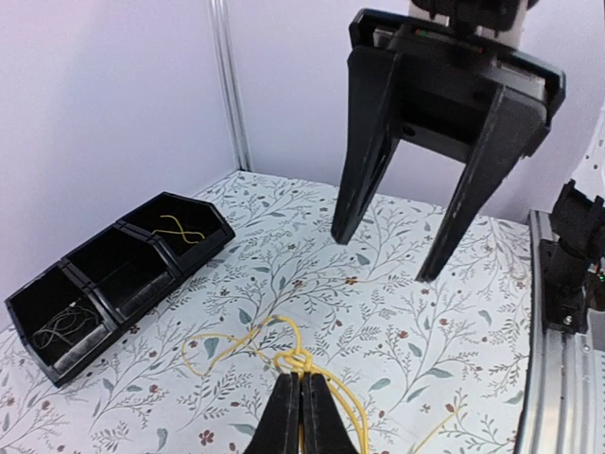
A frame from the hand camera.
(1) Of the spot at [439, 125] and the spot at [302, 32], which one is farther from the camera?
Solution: spot at [302, 32]
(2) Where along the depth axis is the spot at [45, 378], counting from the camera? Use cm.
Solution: 31.2
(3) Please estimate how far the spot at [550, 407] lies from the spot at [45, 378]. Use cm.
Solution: 61.7
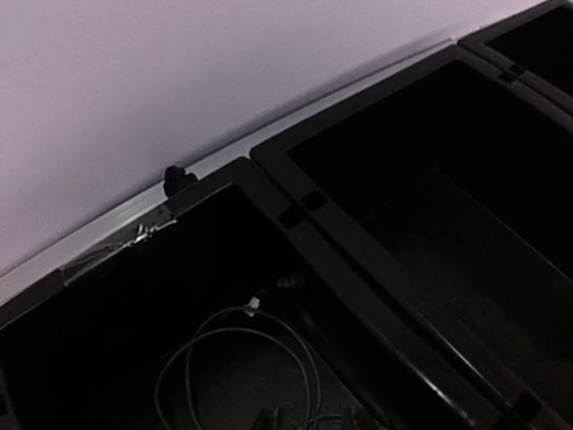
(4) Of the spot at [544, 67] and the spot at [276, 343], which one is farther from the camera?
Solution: spot at [544, 67]
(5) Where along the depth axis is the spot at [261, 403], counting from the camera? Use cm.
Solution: 17.3
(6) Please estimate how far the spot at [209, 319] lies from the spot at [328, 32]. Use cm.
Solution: 20.4
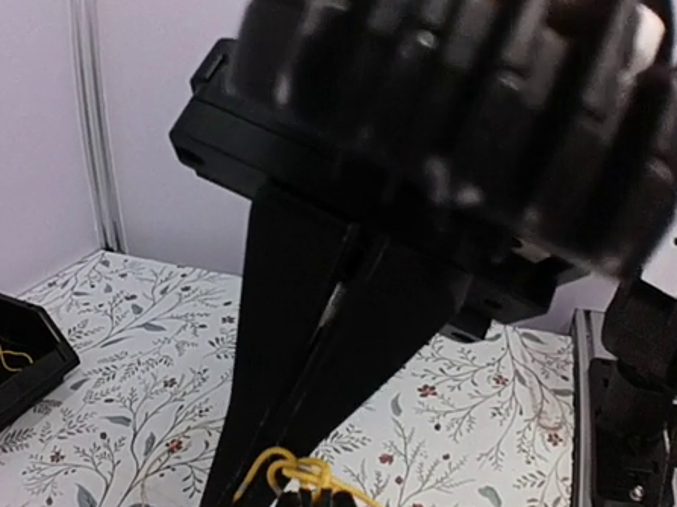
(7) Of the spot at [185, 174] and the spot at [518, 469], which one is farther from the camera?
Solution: spot at [185, 174]
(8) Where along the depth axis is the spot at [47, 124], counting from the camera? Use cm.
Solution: 67.3
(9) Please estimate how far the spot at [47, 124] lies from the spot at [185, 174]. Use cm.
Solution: 23.1
